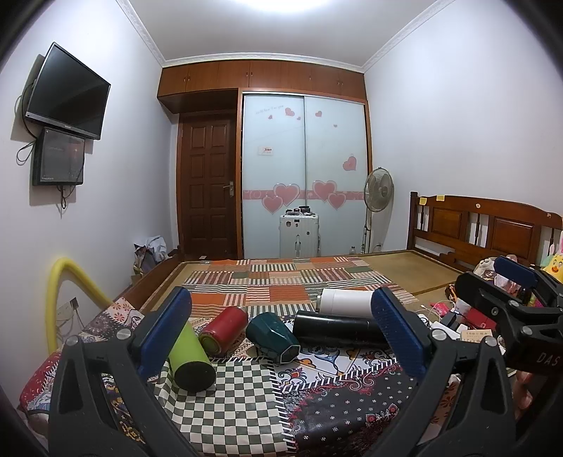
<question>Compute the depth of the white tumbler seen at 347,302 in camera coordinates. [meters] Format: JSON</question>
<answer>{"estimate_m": 0.408}</answer>
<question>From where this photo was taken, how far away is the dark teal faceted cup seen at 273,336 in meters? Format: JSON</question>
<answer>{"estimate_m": 0.327}</answer>
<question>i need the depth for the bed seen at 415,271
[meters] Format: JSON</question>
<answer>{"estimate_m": 1.210}</answer>
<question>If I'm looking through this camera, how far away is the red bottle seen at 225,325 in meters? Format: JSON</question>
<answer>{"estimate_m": 0.371}</answer>
